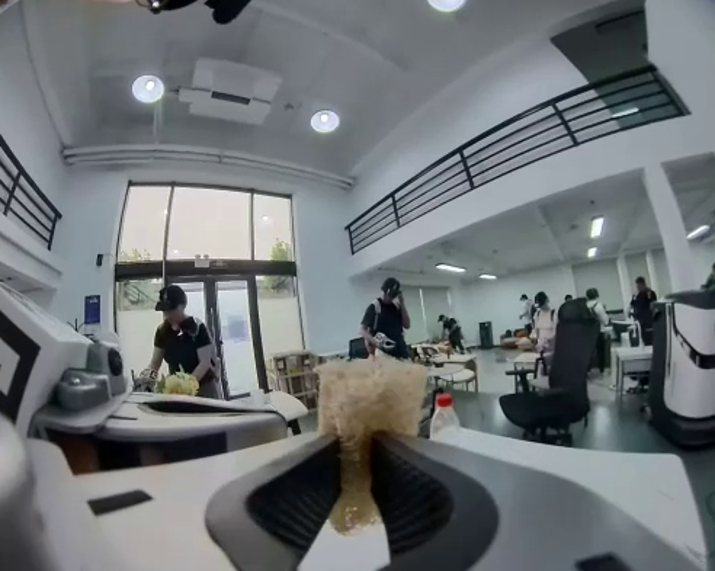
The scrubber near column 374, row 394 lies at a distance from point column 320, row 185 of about 19.2 feet.
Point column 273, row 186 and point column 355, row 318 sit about 11.5 feet from each other.
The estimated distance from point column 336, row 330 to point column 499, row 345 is 15.8 feet.
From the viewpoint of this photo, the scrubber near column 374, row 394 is 0.3 feet away.
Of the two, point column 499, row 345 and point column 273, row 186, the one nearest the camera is point column 273, row 186.
